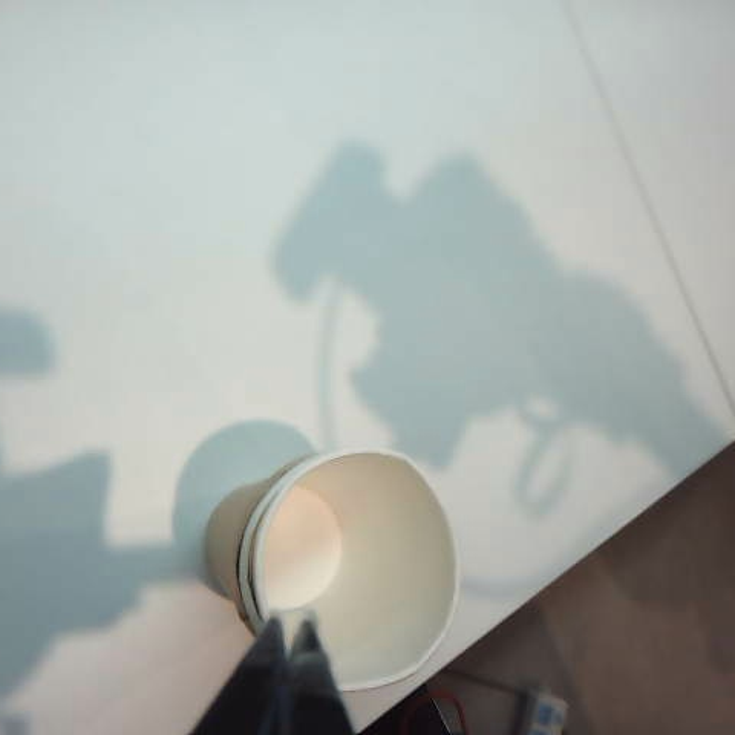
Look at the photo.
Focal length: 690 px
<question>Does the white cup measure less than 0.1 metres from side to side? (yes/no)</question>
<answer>Yes.</answer>
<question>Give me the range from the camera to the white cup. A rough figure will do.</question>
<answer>The camera is 0.31 metres from the white cup.</answer>
